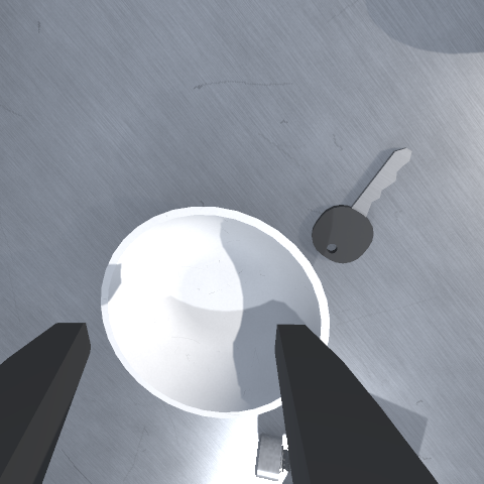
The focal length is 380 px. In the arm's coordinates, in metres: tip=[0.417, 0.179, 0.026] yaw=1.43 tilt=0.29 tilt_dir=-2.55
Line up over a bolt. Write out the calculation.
Bolt: at (271, 458)
Where the gripper would land: (230, 250)
Offset right in the image ≈ 0.022 m
Offset up in the image ≈ -0.093 m
Image right, in the arm's axes = (cos(yaw), sin(yaw)) = (cos(1.43), sin(1.43)) = (0.140, 0.990)
Image up, in the arm's axes = (-sin(yaw), cos(yaw)) = (-0.990, 0.140)
Move = offset right * image right + offset up * image up = 0.022 * (0.140, 0.990) + (-0.093) * (-0.990, 0.140) = (0.095, 0.009) m
Target = tip + move = (0.417, 0.179) + (0.095, 0.009) = (0.512, 0.188) m
Distance to move = sqrt(0.095^2 + 0.009^2) = 0.095 m
Lined up already (within 0.02 m)? 0.095 >= 0.02, so no
